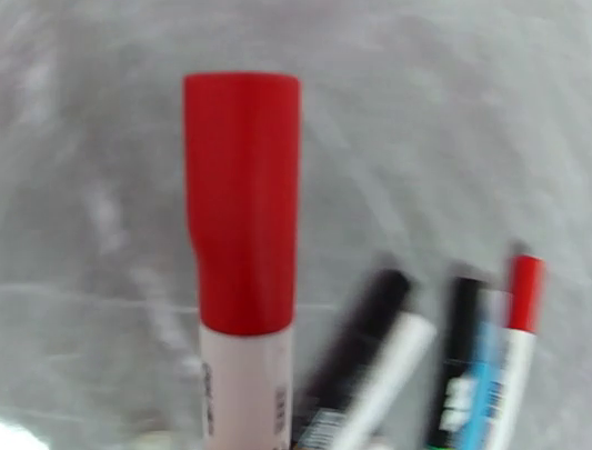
1. Which one is closer up, the pen located at (246,416) or the spot at pixel (213,40)?
the pen located at (246,416)
2. Could you estimate how far the spot at pixel (372,391) is from the camera? No need to be exact.
about 179 mm
3. Between the spot at pixel (582,68) and the pen located at (246,416), how far is it? No need to be exact.
about 340 mm
